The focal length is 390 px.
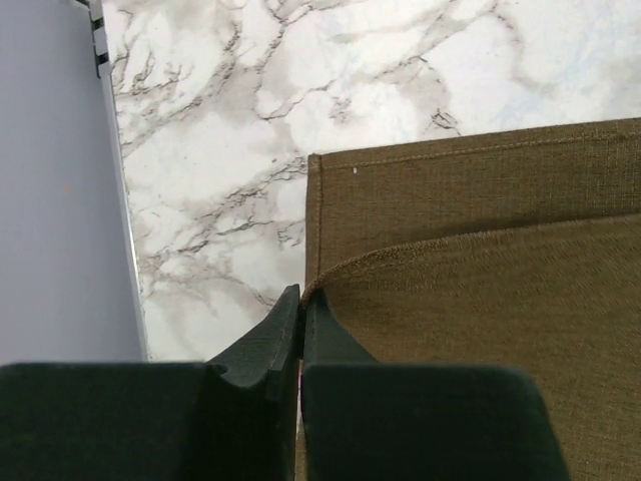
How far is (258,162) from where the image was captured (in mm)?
265

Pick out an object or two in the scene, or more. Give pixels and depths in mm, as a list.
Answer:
- napkin (481, 200): 206 mm

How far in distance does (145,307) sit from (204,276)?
2.76 inches

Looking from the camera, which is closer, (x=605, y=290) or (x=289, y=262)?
(x=605, y=290)

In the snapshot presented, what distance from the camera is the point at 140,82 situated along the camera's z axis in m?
0.301

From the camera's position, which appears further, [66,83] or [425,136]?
[66,83]

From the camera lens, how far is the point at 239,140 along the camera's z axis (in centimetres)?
26.9

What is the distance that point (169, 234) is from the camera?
0.995ft

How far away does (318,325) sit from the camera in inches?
4.00

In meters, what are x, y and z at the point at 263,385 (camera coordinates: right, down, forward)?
(-0.009, 0.020, 0.056)

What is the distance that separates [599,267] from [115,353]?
1.196 feet

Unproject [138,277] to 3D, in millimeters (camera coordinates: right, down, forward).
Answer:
(-152, 26, 321)

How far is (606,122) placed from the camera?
0.604 feet

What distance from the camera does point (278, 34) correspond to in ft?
0.821

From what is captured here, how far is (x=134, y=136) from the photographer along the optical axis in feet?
1.012

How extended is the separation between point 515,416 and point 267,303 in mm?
250

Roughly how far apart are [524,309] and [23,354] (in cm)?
33.5

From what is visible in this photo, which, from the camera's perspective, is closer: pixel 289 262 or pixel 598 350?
pixel 598 350
